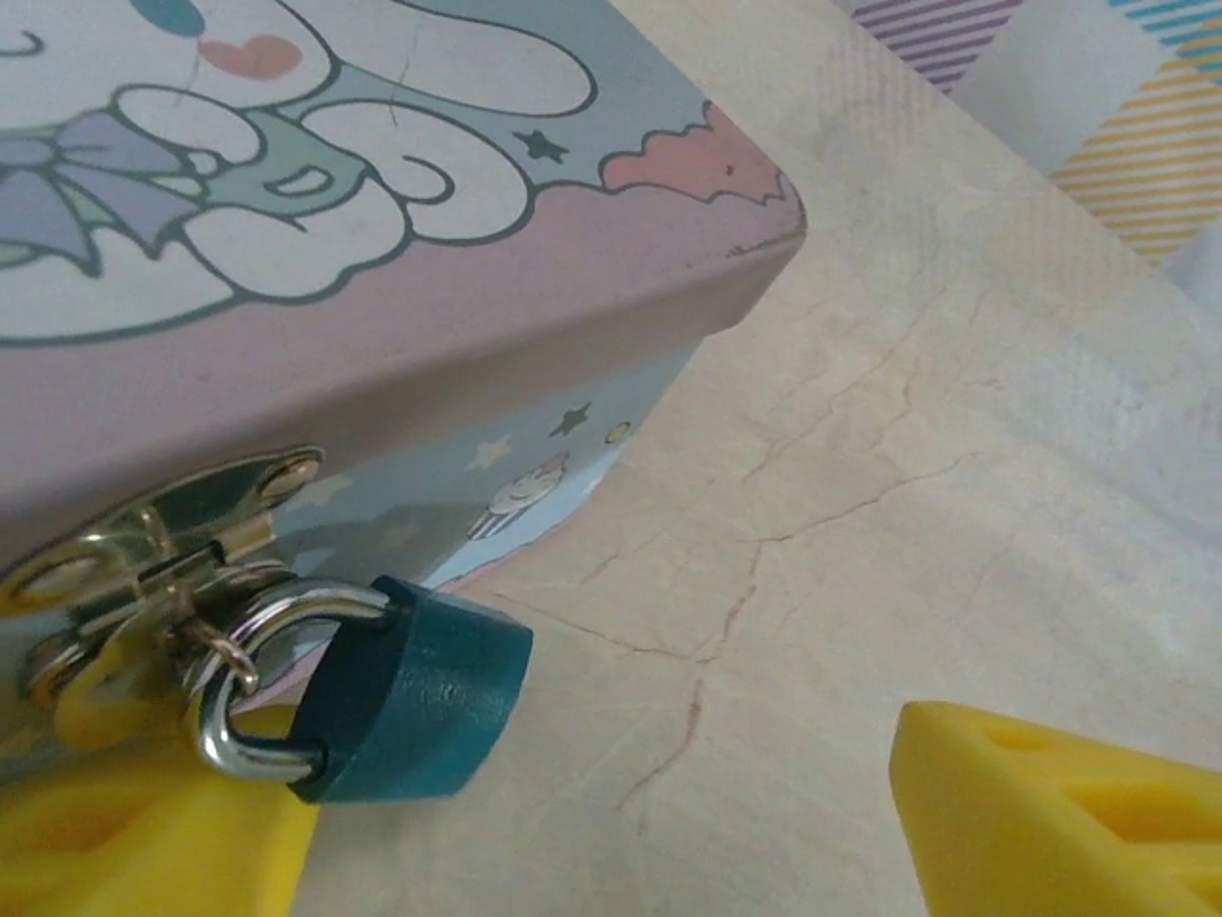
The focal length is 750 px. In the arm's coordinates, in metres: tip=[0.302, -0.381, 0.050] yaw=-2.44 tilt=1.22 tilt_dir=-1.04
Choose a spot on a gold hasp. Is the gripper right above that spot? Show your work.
Gold hasp: pixel (182, 526)
Where the gripper would land: (524, 811)
Offset right in the image ≈ -0.050 m
Offset up in the image ≈ -0.001 m
Image right, in the arm's axes = (cos(yaw), sin(yaw)) = (cos(-2.44), sin(-2.44)) = (-0.764, -0.645)
Image up, in the arm's axes = (-sin(yaw), cos(yaw)) = (0.645, -0.764)
Move = offset right × image right + offset up × image up = -0.050 × (-0.764, -0.645) + (-0.001) × (0.645, -0.764) = (0.038, 0.033) m
Target = tip + move = (0.302, -0.381) + (0.038, 0.033) = (0.340, -0.348) m
Distance to move = √(0.038² + 0.033²) = 0.050 m
Lined up (within 0.02 m)? 0.050 ≥ 0.02, so no
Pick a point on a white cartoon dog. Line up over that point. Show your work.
White cartoon dog: pixel (287, 153)
Where the gripper would land: (524, 811)
Offset right in the image ≈ -0.052 m
Offset up in the image ≈ 0.028 m
Image right, in the arm's axes = (cos(yaw), sin(yaw)) = (cos(-2.44), sin(-2.44)) = (-0.764, -0.645)
Image up, in the arm's axes = (-sin(yaw), cos(yaw)) = (0.645, -0.764)
Move = offset right × image right + offset up × image up = -0.052 × (-0.764, -0.645) + 0.028 × (0.645, -0.764) = (0.058, 0.012) m
Target = tip + move = (0.302, -0.381) + (0.058, 0.012) = (0.360, -0.369) m
Distance to move = √(0.058² + 0.012²) = 0.059 m
Lined up already (within 0.02 m)? 0.059 ≥ 0.02, so no
